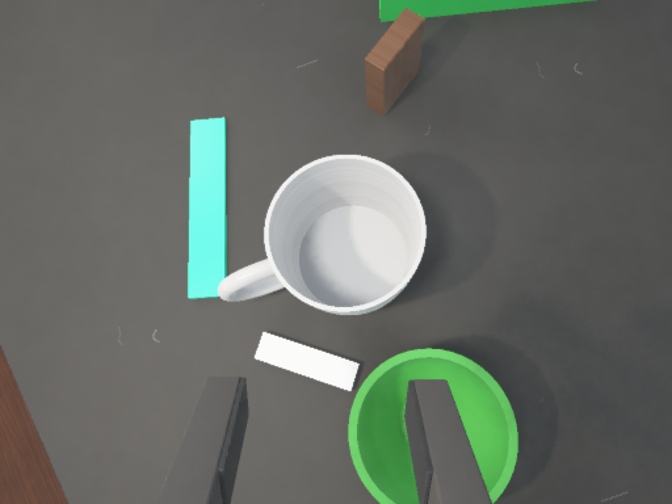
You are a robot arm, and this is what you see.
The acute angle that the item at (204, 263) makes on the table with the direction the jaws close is 86 deg.
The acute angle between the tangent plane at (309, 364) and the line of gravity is 90 deg.
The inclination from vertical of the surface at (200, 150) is 90 deg.
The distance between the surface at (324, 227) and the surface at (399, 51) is 12.0 centimeters.
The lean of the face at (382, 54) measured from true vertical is 90 deg.
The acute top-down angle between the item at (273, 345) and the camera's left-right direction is 18 deg.
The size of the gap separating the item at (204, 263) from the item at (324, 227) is 2.5 centimeters.
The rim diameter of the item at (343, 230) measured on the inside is 8.0 centimeters.
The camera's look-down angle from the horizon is 77 deg.
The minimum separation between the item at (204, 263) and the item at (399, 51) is 10.4 centimeters.
